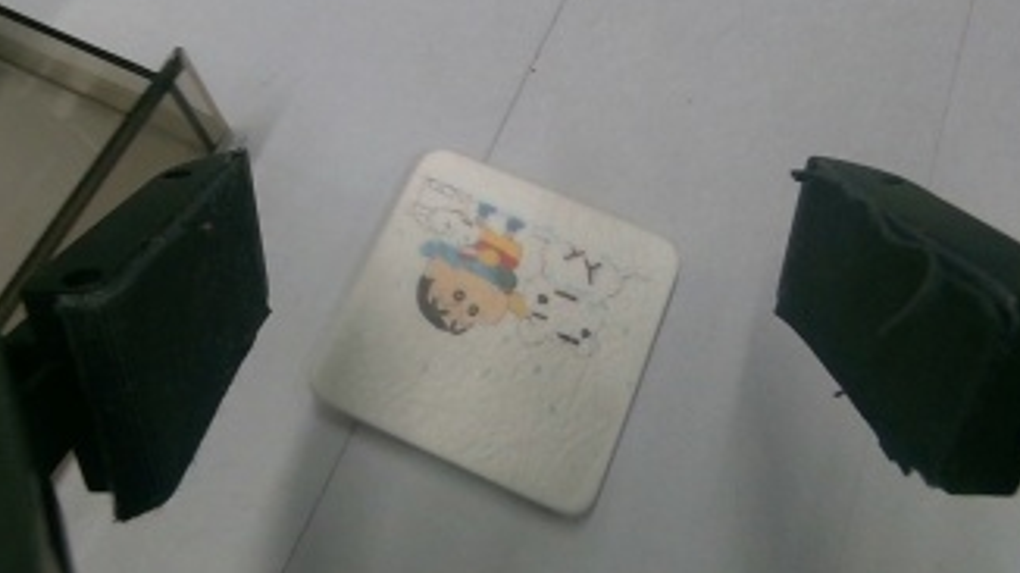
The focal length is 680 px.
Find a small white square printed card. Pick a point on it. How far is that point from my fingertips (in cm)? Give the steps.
Where the fingertips would meet: pixel (508, 227), depth ≈ 10.8 cm
Small white square printed card: pixel (495, 327), depth ≈ 13.0 cm
Ahead = object depth − fingertip depth = 13.0 − 10.8 = 2.2 cm
Right of the fingertips ≈ -0.1 cm
Down from the fingertips ≈ 1.8 cm
Total distance = √(ahead² + right² + down²) = √(2.2² + (-0.1)² + 1.8²) = 2.8 cm
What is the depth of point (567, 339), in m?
0.130
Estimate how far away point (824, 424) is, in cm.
13.1
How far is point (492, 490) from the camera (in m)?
0.126
